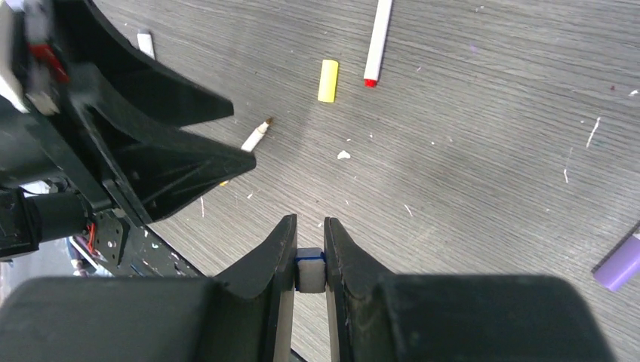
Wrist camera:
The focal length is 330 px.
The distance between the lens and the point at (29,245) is 38.2 cm.
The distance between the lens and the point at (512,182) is 20.1 cm.
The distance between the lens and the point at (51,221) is 41.5 cm.
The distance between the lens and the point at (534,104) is 19.0 cm.
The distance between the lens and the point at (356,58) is 24.1 cm.
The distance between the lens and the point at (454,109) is 21.2 cm.
